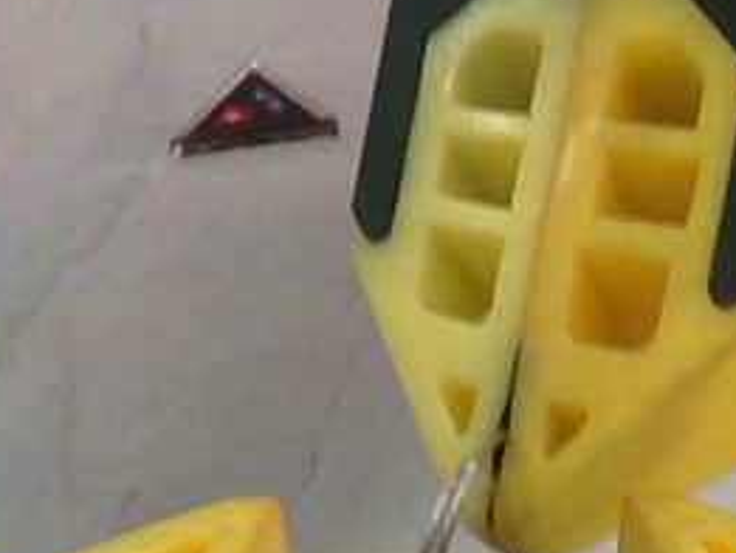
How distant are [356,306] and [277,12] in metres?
0.23

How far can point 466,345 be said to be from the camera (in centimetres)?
12.4

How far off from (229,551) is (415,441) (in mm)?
262

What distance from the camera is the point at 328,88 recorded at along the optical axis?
1.641 ft

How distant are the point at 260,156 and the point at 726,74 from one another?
0.36 m

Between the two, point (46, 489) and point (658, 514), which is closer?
point (658, 514)

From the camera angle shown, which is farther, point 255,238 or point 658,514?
point 255,238

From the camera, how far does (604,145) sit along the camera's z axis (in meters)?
0.12

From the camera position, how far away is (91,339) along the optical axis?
0.39 meters

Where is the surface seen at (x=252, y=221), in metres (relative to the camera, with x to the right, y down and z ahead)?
(-0.044, -0.022, 0.433)

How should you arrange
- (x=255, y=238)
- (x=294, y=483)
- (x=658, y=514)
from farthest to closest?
(x=255, y=238) → (x=294, y=483) → (x=658, y=514)

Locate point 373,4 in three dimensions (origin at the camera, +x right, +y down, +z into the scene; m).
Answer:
(0.003, -0.139, 0.557)

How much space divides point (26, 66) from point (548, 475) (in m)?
0.48

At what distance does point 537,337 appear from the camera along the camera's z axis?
0.12 m

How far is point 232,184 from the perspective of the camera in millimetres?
452

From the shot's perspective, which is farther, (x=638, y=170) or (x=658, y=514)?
(x=638, y=170)

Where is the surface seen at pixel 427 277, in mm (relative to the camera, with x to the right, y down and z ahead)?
(7, 0, 129)

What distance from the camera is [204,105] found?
497 millimetres

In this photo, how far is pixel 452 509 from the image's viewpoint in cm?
11.9

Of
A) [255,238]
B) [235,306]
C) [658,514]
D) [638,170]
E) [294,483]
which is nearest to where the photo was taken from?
[658,514]

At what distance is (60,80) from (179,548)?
0.47 meters

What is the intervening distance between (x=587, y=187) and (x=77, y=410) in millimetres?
278

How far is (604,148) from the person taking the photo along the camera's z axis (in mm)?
119
